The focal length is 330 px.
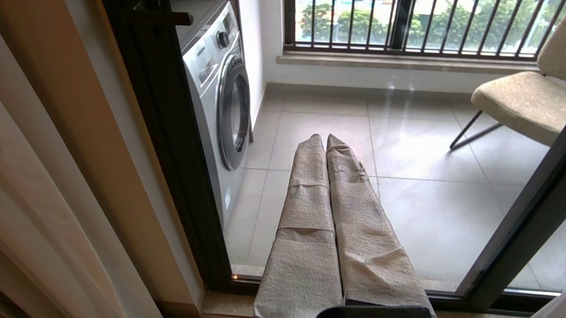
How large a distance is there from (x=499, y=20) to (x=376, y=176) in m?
1.222

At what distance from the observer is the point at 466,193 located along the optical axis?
1576 millimetres

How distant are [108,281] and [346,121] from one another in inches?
60.56

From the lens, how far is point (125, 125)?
0.672m

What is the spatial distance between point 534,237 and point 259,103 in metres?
1.502

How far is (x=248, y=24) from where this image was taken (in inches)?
65.11

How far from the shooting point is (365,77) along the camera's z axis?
2133mm

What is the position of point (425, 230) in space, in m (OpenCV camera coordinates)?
(0.644, 0.325, 1.436)

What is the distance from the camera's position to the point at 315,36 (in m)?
2.131

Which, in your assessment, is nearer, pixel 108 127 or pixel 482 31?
pixel 108 127

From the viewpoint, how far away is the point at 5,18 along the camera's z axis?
53.2cm

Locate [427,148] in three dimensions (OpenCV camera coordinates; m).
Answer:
(0.813, -0.053, 1.809)

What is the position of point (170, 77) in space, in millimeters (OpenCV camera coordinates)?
(-223, -161, 669)

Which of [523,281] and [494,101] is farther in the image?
[494,101]

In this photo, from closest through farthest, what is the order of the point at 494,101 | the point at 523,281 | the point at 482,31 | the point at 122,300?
the point at 122,300 < the point at 523,281 < the point at 494,101 < the point at 482,31

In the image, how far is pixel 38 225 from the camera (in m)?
0.657

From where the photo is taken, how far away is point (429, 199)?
61.50 inches

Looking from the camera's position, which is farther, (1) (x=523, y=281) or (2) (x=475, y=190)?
(2) (x=475, y=190)

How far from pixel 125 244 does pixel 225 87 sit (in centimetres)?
59.2

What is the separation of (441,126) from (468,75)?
1.341ft

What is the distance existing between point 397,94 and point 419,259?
1.189 m

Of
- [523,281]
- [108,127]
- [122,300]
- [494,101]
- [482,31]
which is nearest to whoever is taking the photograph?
[108,127]

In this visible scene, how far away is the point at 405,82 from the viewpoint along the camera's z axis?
83.45 inches
